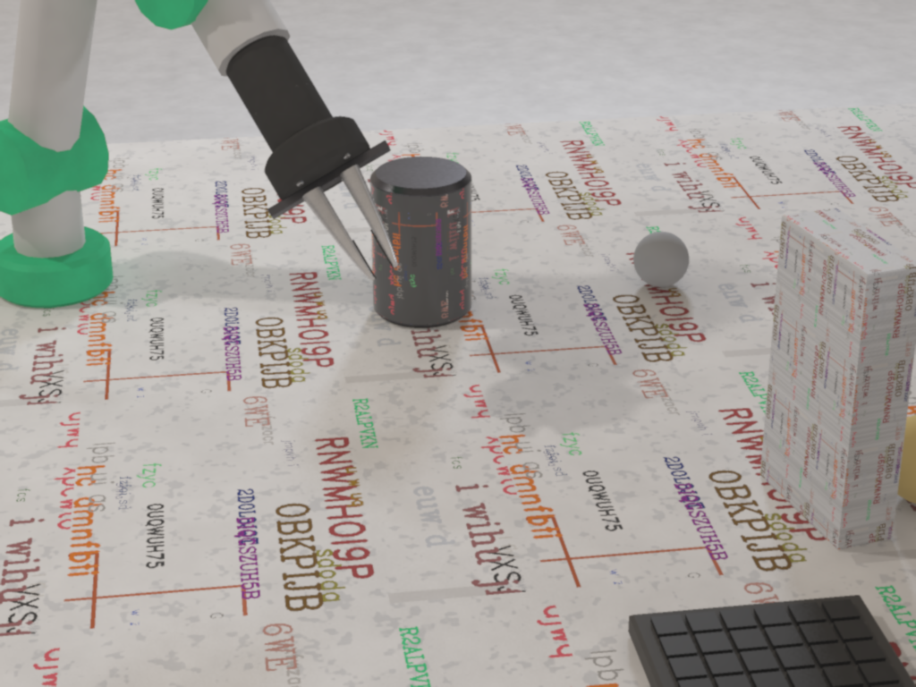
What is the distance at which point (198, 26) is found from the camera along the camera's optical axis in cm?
115.6

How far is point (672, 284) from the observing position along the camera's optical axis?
1.375m

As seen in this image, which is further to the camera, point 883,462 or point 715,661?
point 883,462

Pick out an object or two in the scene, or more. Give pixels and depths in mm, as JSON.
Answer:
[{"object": "can", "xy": [423, 241], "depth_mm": 1285}]

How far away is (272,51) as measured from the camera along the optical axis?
114.3 centimetres

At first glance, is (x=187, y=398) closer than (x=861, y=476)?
No

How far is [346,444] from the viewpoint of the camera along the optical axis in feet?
3.816

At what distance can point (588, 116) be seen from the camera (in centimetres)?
368.8

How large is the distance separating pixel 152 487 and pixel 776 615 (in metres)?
0.396

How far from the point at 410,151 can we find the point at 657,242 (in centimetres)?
37.1

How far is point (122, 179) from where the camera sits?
159.8 centimetres

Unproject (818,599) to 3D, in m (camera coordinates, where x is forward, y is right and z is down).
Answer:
(0.978, 0.196, 0.140)

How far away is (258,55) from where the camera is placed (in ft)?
3.741

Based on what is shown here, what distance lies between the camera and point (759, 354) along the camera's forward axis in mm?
1280

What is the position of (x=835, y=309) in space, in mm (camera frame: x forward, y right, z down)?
(1008, 212, -19)

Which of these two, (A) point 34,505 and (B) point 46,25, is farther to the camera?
(B) point 46,25

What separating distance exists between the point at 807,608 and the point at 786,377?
163 mm

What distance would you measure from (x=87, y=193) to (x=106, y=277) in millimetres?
217
